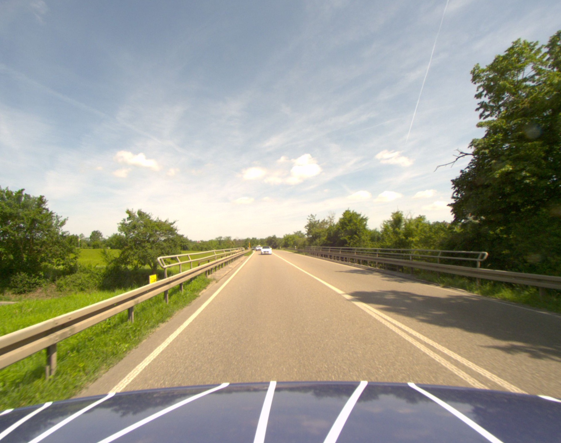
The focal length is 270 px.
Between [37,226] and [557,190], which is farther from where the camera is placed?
[37,226]

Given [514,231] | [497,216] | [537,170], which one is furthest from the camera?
[497,216]

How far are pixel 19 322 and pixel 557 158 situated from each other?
59.1 feet

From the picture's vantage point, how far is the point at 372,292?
8965 millimetres

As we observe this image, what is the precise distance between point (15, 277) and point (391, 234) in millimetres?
45972

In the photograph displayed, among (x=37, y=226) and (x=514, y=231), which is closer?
(x=514, y=231)

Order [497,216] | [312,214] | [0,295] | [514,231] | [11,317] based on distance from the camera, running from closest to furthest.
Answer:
1. [11,317]
2. [514,231]
3. [497,216]
4. [0,295]
5. [312,214]

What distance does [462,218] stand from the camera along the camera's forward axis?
41.6ft

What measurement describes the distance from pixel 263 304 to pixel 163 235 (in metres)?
27.6

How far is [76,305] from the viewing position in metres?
8.90

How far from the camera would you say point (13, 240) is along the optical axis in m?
28.2

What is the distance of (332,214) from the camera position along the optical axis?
141 ft

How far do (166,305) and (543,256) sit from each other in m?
12.3

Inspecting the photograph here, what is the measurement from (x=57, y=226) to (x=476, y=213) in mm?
42827

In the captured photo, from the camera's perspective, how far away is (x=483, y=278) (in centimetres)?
875

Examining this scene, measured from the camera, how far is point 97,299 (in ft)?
31.4

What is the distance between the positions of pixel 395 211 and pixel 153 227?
2985 cm

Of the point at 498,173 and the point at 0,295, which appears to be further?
the point at 0,295

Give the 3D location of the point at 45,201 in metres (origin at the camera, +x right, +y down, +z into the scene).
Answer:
(-28.66, -2.31, 32.36)

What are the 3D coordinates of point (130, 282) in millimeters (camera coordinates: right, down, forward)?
(-18541, 7557, 32054)

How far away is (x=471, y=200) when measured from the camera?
39.2 ft

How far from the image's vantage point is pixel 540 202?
10150 millimetres

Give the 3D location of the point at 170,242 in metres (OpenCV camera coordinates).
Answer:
(-14.61, 2.88, 35.01)
